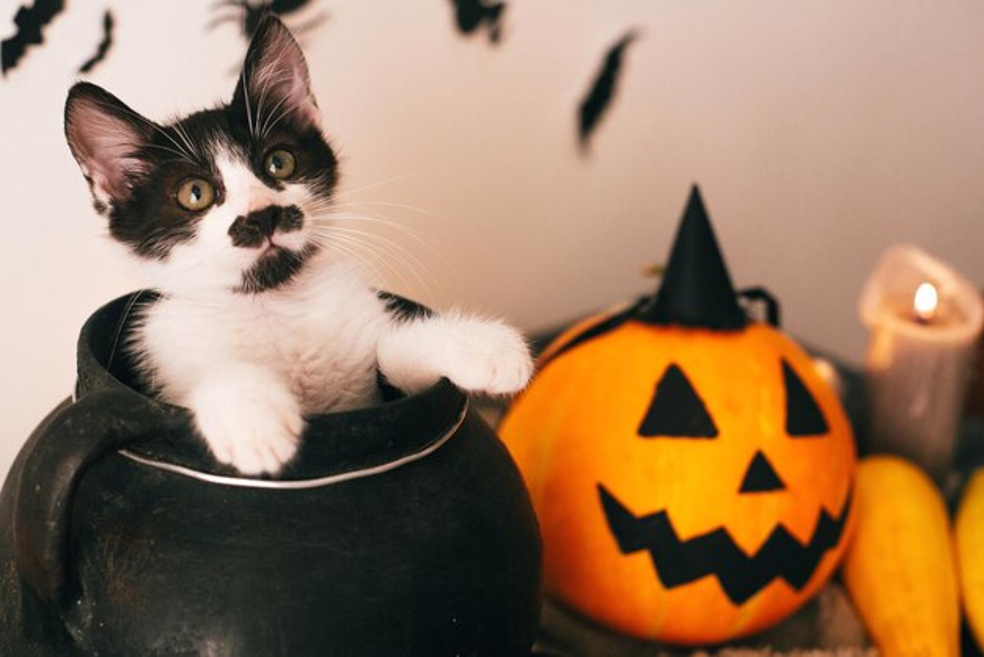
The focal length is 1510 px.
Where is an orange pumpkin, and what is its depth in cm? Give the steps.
Position in the image: (686, 462)
Edge pixels: (695, 189), (711, 642)
Size in pixels = √((711 - 695)² + (642 - 189)²) = 453 px
Real size ≈ 17.9 cm
Distance = focal length · real size / size in pixels = 1510 · 17.9 / 453 = 59.7 cm
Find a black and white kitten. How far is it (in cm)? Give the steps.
Position in the image: (260, 264)
Edge pixels: (93, 85), (370, 403)
Size in pixels = √((370 - 93)² + (403 - 85)²) = 422 px
Real size ≈ 14.2 cm
Distance = focal length · real size / size in pixels = 1510 · 14.2 / 422 = 50.8 cm
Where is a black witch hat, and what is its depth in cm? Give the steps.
Position in the image: (695, 278)
Edge pixels: (693, 186), (695, 326)
Size in pixels = √((695 - 693)² + (326 - 186)²) = 140 px
Real size ≈ 5.7 cm
Distance = focal length · real size / size in pixels = 1510 · 5.7 / 140 = 61.5 cm
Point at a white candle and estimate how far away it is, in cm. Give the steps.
Position in the image: (917, 356)
Edge pixels: (917, 249), (917, 462)
Size in pixels = 462 - 249 = 213 px
Real size ≈ 10.3 cm
Distance = focal length · real size / size in pixels = 1510 · 10.3 / 213 = 73.0 cm
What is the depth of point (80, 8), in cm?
59.0
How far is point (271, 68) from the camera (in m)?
0.52
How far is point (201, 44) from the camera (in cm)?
61.9
